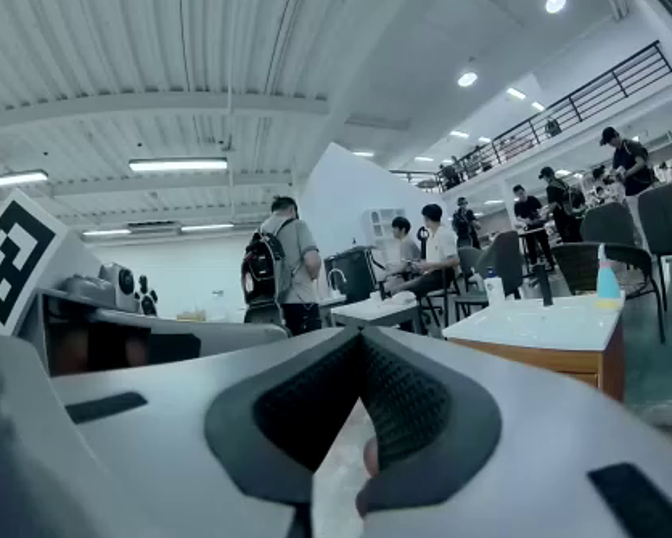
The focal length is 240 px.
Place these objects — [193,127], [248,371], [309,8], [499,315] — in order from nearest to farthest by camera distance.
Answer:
[248,371], [499,315], [309,8], [193,127]

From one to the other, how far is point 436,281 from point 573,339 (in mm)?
1584

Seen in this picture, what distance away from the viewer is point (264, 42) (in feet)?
4.483

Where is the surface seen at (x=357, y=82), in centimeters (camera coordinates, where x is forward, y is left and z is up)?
(169.5, -15.4, 159.2)

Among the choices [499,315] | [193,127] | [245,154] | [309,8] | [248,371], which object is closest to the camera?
[248,371]

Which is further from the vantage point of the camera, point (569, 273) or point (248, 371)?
point (569, 273)

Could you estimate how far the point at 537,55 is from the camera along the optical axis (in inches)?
120.25

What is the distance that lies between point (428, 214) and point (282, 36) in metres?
2.077

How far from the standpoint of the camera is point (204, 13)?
101.5 centimetres

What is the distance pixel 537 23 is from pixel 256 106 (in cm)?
647.5

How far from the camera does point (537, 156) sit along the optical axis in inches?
167.32

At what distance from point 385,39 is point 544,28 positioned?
18.512ft

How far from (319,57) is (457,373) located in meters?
2.387

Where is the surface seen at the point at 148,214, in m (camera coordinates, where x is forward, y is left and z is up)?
(4.316, 3.835, 0.919)

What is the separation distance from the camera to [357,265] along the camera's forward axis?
3286 mm

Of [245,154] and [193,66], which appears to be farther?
[245,154]

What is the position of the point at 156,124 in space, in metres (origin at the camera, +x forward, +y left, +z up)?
(2.099, 2.053, 1.465)

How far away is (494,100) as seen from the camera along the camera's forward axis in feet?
15.842

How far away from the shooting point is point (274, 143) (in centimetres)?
295.9

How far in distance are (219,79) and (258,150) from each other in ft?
4.556

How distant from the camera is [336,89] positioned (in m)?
1.916

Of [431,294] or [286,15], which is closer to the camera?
[286,15]

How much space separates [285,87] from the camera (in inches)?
74.96
